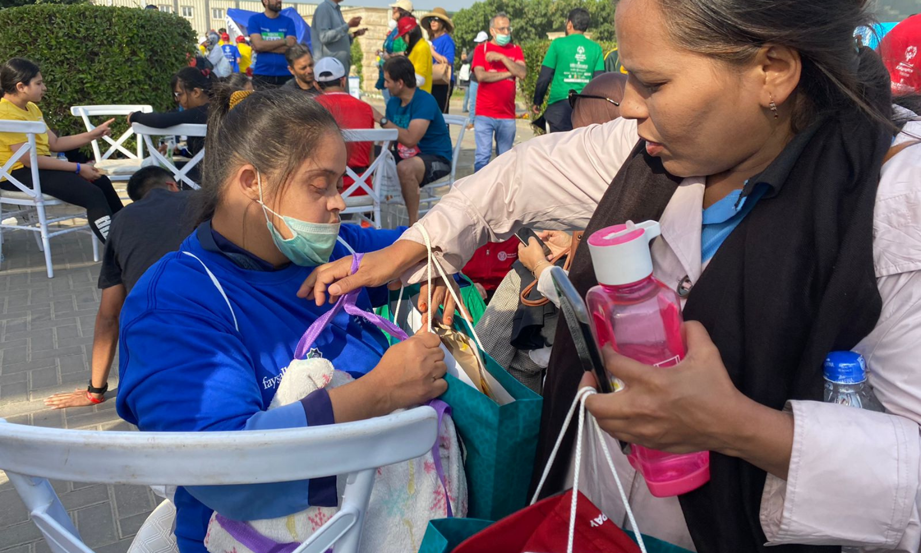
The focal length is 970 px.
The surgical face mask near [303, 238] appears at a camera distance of 46.1 in.
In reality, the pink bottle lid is 2.6 in wide.
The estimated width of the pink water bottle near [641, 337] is 2.8 in.
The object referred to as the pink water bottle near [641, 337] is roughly 9.2 in long.
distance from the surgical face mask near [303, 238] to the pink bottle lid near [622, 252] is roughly 19.6 in
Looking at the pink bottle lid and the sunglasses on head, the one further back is the sunglasses on head.
